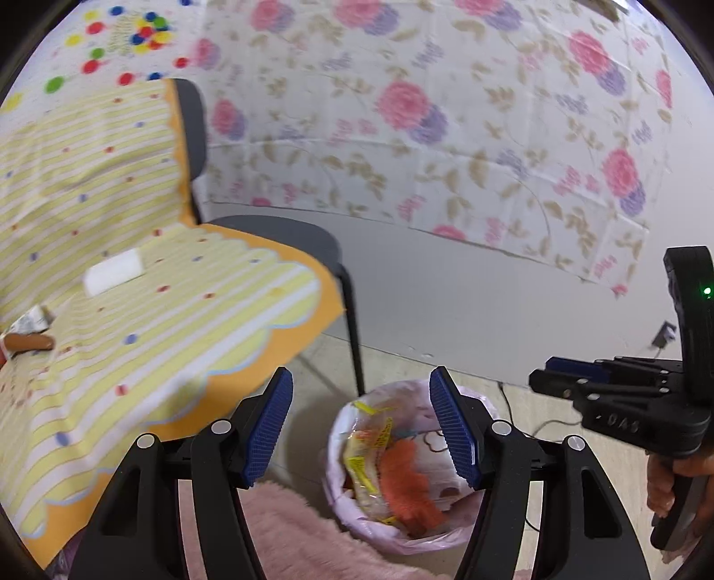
Measure how far point 447,485 and point 425,503 are from each other. Answer in m. They're about 0.044 m apart.
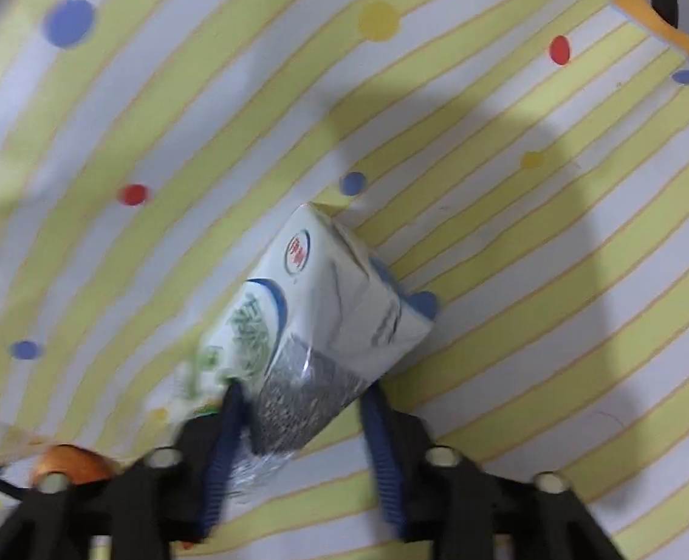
Measure how far point 528,240 and point 352,298 are from each other. Answer in m. They're about 0.071 m apart.
